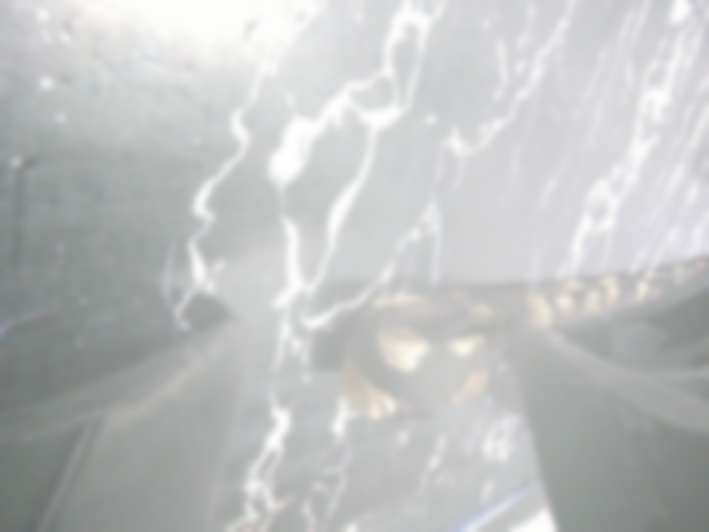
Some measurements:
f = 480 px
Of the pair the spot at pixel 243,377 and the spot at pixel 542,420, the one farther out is the spot at pixel 243,377.
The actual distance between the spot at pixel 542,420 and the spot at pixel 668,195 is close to 33.8 centimetres.
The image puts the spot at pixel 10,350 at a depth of 11.8 centimetres.
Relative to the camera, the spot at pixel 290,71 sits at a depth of 13.2 centimetres.
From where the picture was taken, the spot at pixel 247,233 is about 14.4 centimetres away.
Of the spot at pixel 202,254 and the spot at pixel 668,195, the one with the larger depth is the spot at pixel 668,195.
